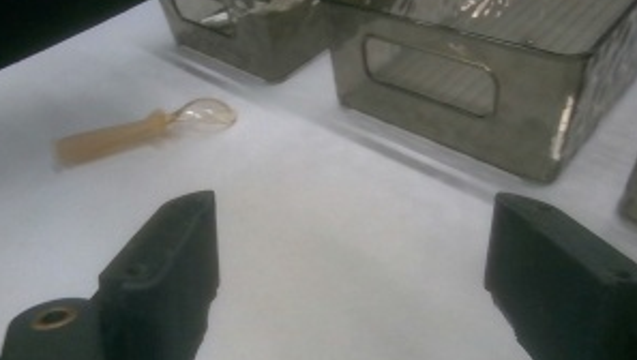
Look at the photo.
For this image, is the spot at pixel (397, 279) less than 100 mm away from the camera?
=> Nope.
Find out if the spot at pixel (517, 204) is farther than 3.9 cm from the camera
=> Yep.
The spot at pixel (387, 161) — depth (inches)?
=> 11.0 in.
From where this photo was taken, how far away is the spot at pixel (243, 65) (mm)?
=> 376 mm.
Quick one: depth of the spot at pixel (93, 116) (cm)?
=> 36.7 cm.
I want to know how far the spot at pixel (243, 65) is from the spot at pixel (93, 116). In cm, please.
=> 12.6 cm.
